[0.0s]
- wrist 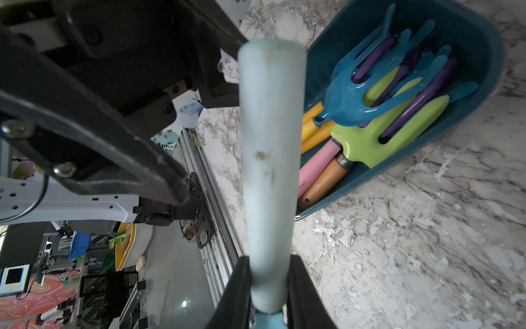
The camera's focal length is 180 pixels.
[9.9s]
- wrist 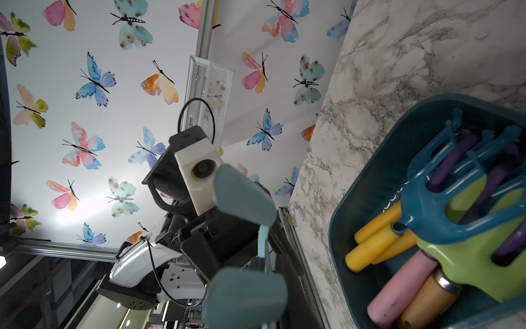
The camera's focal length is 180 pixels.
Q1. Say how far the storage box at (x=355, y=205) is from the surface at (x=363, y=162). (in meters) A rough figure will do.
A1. 0.10 m

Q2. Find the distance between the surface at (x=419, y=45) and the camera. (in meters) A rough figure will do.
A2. 0.28 m

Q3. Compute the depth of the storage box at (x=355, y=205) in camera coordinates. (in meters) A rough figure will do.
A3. 0.29 m

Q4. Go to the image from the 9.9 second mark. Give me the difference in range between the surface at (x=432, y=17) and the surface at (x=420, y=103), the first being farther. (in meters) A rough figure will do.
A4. 0.08 m

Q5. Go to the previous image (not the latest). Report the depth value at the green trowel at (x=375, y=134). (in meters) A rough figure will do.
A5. 0.20 m

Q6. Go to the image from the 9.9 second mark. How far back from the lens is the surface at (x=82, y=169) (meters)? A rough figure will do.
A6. 0.65 m

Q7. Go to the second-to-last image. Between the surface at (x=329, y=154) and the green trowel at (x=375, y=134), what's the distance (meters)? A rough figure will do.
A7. 0.05 m

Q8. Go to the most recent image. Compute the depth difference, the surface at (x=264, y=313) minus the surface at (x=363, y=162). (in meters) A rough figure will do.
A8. -0.29 m

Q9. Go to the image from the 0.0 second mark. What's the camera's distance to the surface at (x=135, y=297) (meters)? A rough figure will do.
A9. 0.71 m

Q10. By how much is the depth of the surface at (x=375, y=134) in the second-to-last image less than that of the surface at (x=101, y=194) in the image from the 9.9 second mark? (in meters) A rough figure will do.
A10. 0.48 m

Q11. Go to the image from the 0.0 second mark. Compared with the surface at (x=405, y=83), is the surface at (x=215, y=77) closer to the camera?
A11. yes

